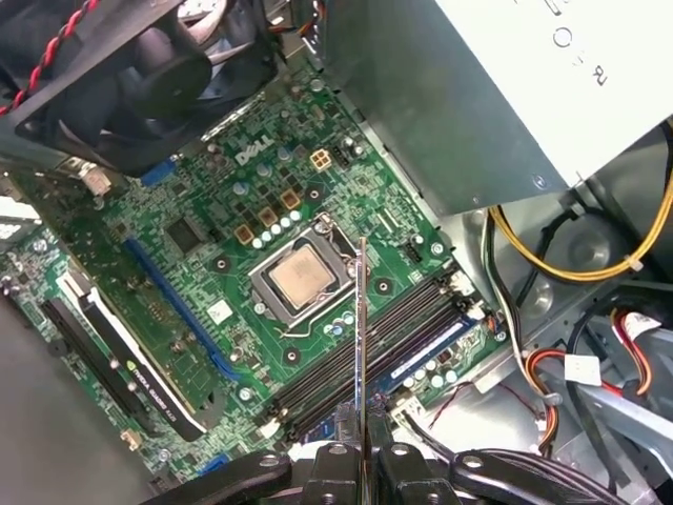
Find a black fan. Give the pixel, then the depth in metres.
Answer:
[159, 74], 0.154 metres

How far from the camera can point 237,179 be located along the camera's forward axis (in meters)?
0.269

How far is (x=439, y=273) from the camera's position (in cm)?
27.3

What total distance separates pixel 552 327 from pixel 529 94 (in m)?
0.205

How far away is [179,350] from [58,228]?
8.4cm

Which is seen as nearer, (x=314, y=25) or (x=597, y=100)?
(x=597, y=100)

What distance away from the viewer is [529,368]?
0.259 meters

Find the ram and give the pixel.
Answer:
(363, 317)

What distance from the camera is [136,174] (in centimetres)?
20.6

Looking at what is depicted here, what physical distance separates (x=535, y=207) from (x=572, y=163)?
0.168 m

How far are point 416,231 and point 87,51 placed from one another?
0.203 meters

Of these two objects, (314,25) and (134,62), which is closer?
(134,62)

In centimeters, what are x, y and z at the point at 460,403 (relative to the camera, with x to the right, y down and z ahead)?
(8.8, 10.3, 29.3)

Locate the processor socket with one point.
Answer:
(306,276)

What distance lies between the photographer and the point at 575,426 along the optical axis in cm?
24.6

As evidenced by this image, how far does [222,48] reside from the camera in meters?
0.187

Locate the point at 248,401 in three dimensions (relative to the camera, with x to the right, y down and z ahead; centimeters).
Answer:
(-5.6, 9.4, 27.2)

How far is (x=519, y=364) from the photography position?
266 mm

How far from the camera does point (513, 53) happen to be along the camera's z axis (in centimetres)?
13.2

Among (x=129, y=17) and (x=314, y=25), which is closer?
(x=129, y=17)
